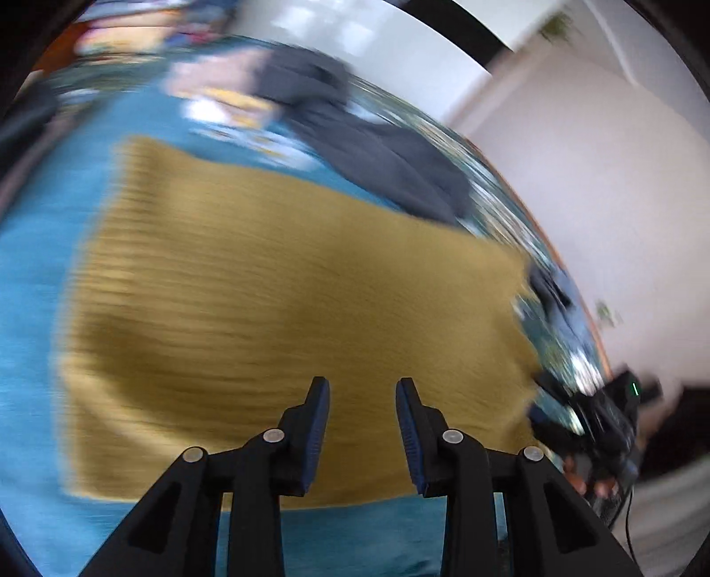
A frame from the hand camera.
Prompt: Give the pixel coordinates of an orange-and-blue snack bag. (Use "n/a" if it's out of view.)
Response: n/a

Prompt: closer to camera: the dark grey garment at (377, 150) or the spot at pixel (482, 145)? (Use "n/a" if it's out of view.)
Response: dark grey garment at (377, 150)

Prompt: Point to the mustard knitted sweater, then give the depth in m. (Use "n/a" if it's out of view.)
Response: (289, 289), 0.175 meters

